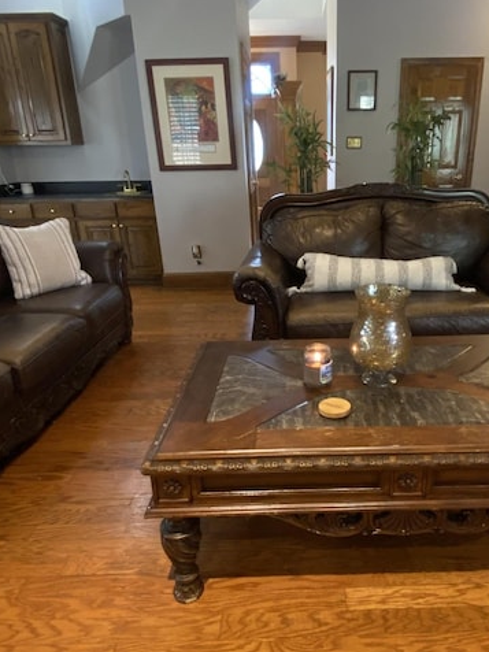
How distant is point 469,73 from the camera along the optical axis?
15.1ft

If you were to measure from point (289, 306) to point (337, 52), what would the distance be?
3.39 meters

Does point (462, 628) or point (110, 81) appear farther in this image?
point (110, 81)

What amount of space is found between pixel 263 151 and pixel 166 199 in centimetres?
393

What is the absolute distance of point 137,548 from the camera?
167cm

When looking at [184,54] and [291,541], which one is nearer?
[291,541]

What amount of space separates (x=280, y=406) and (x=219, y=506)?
1.07ft

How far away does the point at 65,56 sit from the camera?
4525 mm

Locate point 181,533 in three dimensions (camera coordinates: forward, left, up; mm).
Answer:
(1371, 162, -570)

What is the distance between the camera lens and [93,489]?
1969 millimetres

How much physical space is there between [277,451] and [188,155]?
3.43m

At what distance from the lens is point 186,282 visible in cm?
452

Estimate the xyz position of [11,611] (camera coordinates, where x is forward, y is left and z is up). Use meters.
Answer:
(1.49, 0.65, -0.82)

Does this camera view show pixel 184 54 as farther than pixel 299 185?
No

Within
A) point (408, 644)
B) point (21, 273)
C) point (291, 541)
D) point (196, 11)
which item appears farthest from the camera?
point (196, 11)

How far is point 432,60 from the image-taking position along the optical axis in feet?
15.1

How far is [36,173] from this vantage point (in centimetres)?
508

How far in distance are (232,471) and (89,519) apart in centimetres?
82

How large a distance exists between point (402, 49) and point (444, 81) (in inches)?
20.0

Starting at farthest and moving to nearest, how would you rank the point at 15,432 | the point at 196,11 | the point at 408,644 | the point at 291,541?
the point at 196,11 → the point at 15,432 → the point at 291,541 → the point at 408,644

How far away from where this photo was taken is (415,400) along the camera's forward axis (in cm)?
141

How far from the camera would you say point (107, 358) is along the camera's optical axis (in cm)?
309

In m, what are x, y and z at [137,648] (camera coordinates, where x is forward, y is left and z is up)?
(1.33, 0.27, -0.85)
